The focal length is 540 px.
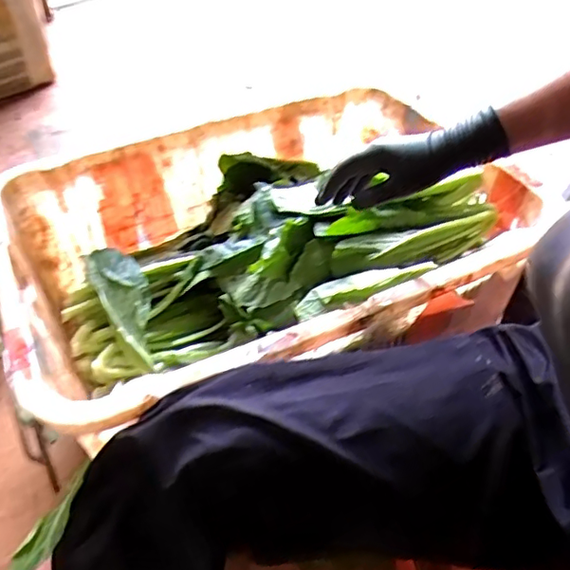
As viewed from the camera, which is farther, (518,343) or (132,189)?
(132,189)

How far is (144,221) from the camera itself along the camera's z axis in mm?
955

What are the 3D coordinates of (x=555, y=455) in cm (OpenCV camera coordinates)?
(20.5, 13.0, 41.2)

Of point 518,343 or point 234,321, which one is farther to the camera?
point 234,321

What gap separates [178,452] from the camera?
447mm

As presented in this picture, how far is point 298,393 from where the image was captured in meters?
0.471

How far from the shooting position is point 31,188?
2.692 feet

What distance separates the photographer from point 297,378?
1.588 ft

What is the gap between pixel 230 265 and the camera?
0.810 m

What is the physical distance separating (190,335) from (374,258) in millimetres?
308

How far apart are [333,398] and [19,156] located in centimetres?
165.2

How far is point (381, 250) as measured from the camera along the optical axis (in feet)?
2.328

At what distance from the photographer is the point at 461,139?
528 mm

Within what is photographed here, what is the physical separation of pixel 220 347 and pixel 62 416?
1.065ft

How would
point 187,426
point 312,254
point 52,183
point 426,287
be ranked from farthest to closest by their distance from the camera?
point 52,183, point 312,254, point 426,287, point 187,426

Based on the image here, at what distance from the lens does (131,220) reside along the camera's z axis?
93.8cm

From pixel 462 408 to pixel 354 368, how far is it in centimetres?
9.7

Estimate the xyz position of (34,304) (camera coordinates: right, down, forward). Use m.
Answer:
(-0.330, 0.026, 0.715)

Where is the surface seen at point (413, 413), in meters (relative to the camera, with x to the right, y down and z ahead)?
(0.107, 0.107, 0.454)

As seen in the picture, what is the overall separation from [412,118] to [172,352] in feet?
1.934

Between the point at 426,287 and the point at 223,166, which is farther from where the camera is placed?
the point at 223,166

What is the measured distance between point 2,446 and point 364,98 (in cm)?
88.3

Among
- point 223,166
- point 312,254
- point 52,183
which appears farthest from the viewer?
point 223,166
